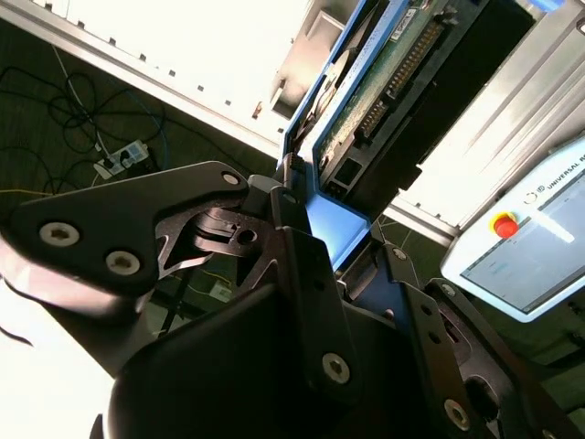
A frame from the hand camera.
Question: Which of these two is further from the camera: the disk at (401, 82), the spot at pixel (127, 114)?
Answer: the spot at pixel (127, 114)

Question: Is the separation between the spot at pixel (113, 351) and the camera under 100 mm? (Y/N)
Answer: Y

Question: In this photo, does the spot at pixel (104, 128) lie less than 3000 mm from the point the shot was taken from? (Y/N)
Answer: Y

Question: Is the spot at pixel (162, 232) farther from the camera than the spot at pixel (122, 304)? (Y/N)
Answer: Y

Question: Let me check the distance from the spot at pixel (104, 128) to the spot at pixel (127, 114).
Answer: about 113 mm

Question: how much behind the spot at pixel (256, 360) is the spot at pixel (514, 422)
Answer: about 21 mm

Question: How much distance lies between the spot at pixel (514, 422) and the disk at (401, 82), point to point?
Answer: about 99 mm

